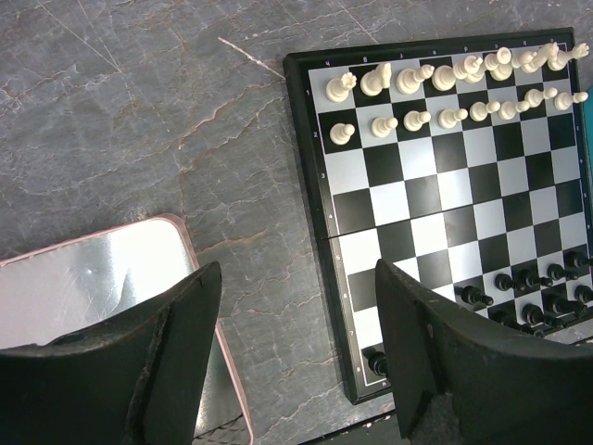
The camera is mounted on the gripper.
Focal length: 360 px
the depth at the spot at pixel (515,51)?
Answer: 31.9 centimeters.
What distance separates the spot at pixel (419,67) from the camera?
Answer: 29.5 centimeters.
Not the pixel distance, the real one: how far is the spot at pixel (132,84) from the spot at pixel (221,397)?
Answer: 24.2 centimeters.
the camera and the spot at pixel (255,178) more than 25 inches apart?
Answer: No.
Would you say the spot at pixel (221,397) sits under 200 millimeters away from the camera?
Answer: No.
